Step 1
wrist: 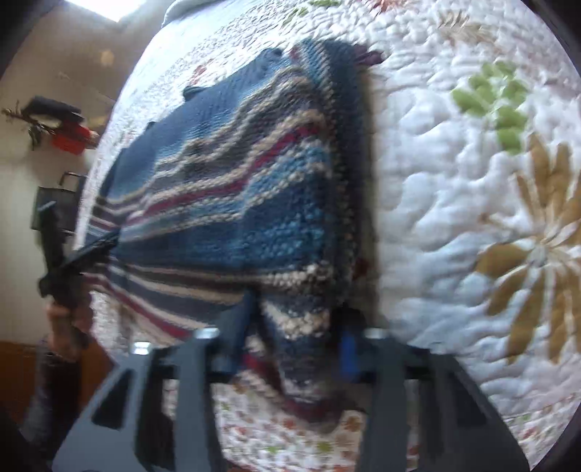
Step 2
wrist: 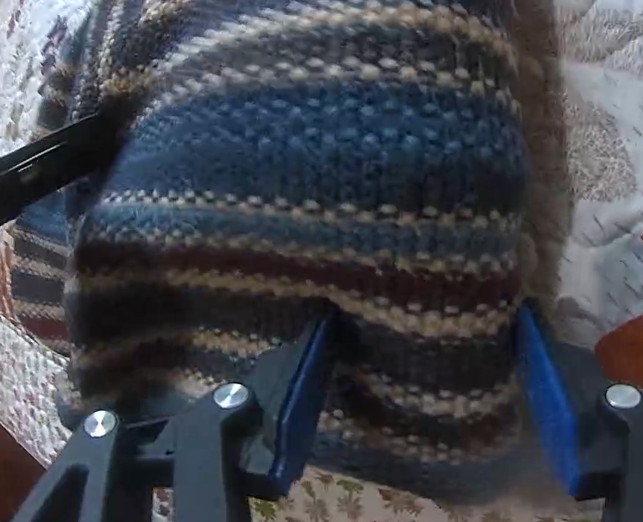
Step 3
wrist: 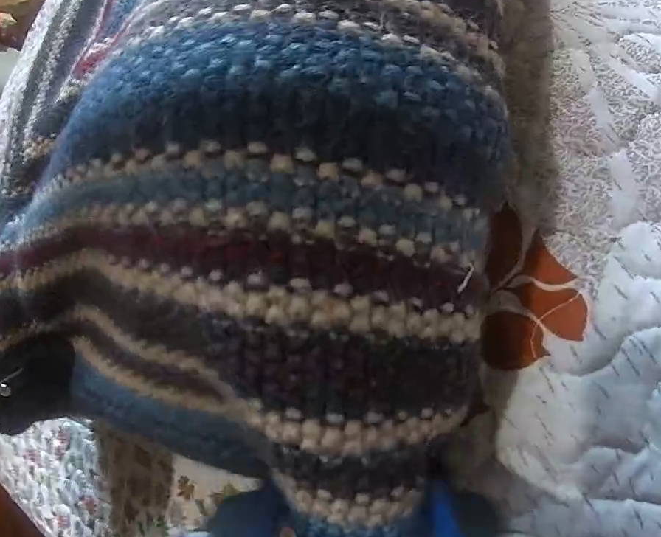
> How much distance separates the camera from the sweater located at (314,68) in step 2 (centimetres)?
10.6 cm
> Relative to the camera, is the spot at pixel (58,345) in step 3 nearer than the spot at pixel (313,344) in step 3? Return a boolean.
False
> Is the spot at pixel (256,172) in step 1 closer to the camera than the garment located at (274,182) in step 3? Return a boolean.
False
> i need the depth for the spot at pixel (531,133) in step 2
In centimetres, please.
14.1 cm
